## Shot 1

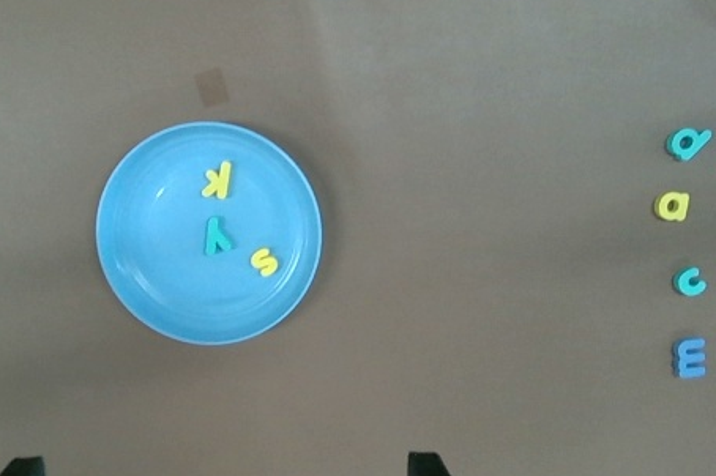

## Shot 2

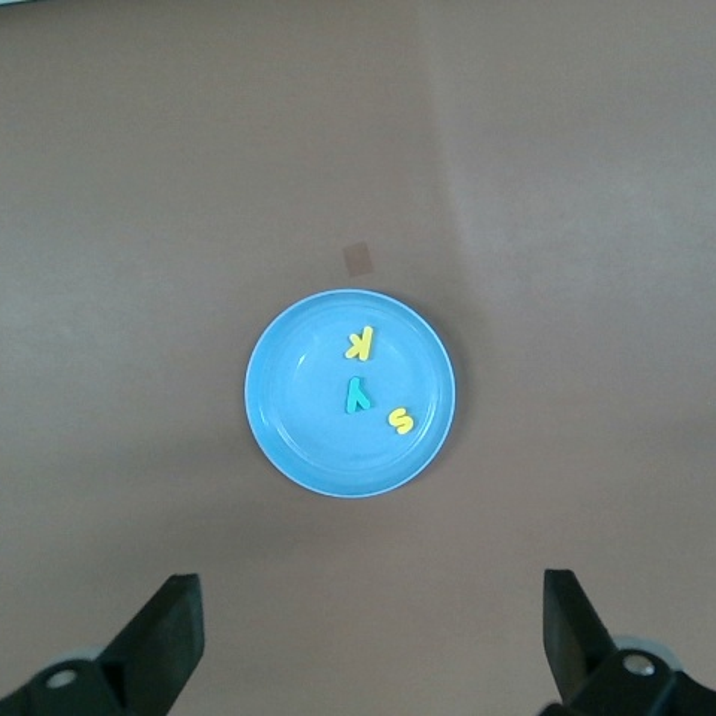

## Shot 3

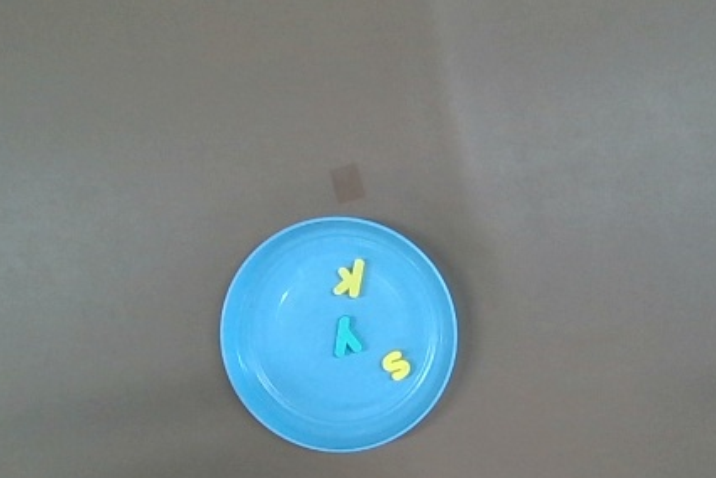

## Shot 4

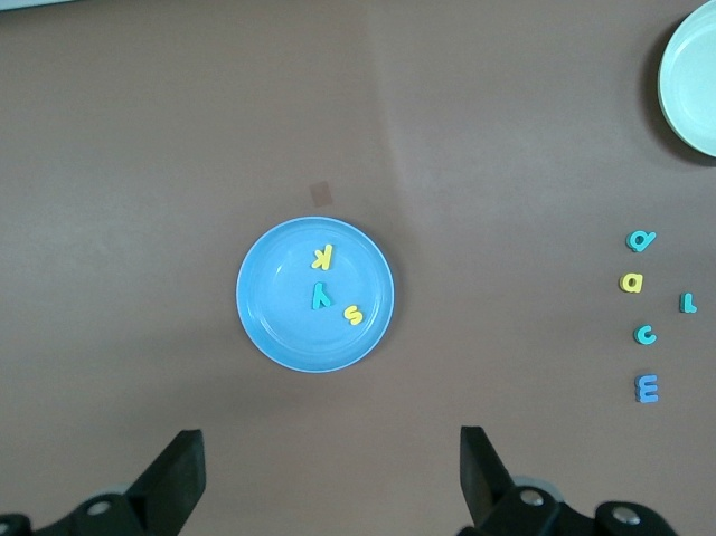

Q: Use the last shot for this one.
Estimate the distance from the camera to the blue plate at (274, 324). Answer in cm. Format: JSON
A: {"estimate_cm": 56.5}
